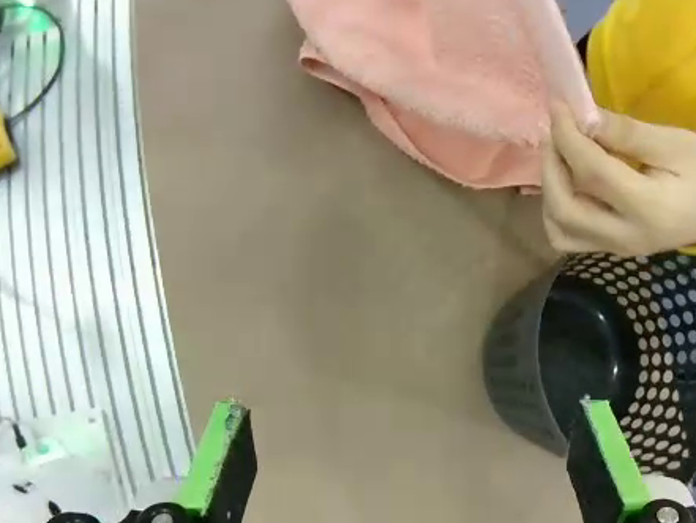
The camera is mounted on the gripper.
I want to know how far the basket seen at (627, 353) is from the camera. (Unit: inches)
Close to 25.1 in.
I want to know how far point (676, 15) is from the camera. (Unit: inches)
Close to 21.9 in.
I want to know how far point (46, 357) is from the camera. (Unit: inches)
Close to 27.8 in.
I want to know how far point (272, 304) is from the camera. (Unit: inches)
Close to 24.4 in.
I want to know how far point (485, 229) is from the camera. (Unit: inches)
Close to 26.3 in.
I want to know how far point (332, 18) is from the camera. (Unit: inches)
Close to 24.0 in.
